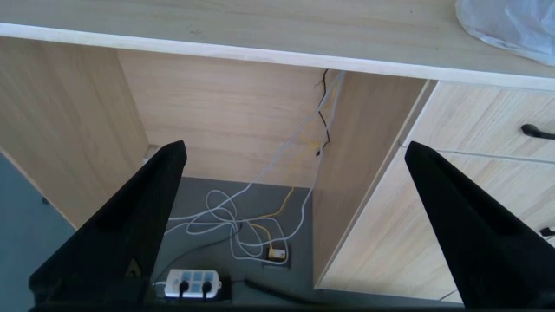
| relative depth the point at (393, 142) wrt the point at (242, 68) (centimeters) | -40 |
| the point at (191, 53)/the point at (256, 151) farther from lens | point at (256, 151) |
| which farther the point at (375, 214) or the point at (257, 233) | point at (257, 233) |
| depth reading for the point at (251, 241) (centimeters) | 118 |
